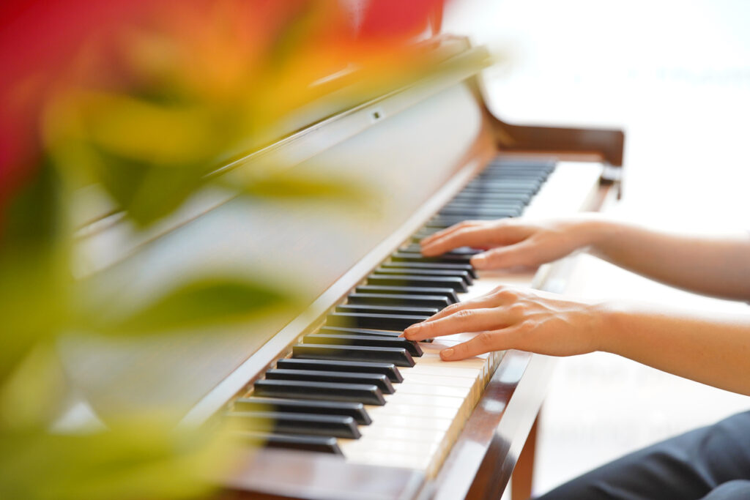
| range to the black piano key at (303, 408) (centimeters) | 92.4 |
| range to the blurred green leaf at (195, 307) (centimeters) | 48.8 |
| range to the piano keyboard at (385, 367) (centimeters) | 99.0 |
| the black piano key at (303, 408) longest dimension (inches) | 4.1 |
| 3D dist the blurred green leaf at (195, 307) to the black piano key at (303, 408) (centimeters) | 44.7 |
